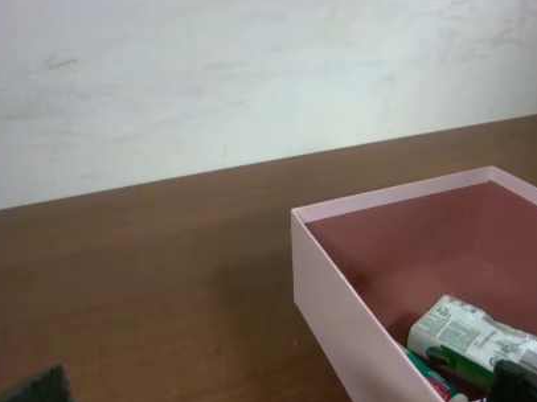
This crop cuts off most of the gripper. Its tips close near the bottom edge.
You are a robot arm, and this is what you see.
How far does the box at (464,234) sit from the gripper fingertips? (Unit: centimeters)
35.3
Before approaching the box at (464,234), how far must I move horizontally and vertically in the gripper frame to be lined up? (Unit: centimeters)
17.0 to the right, 10.4 down
